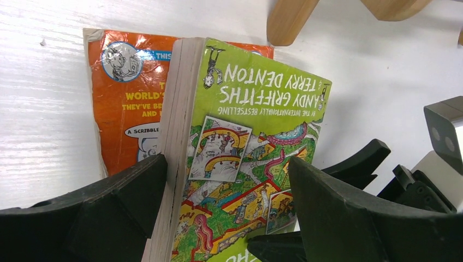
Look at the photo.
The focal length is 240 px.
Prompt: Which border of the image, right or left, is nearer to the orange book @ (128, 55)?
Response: left

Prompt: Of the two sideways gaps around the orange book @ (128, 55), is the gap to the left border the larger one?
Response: no

